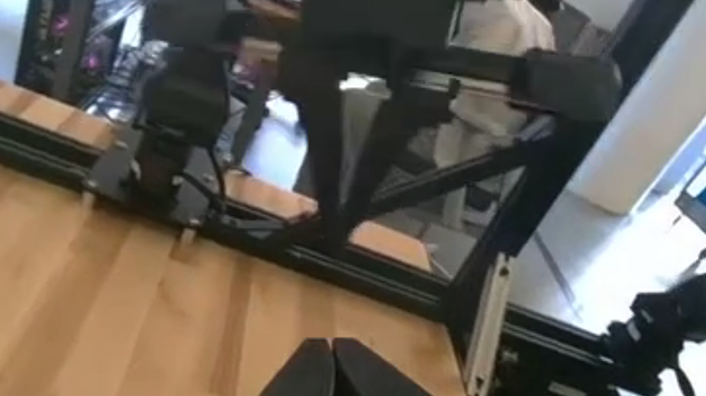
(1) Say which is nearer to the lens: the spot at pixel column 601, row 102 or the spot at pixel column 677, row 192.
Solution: the spot at pixel column 601, row 102
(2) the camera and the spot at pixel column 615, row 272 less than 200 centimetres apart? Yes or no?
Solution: no
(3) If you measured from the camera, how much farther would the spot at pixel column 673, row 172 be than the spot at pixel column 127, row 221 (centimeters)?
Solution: 400.1 centimetres
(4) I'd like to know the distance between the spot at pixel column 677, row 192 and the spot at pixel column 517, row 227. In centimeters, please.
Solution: 441.5 centimetres
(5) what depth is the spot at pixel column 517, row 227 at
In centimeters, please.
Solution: 67.5 centimetres
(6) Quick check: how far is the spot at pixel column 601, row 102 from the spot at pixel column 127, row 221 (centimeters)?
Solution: 49.8 centimetres
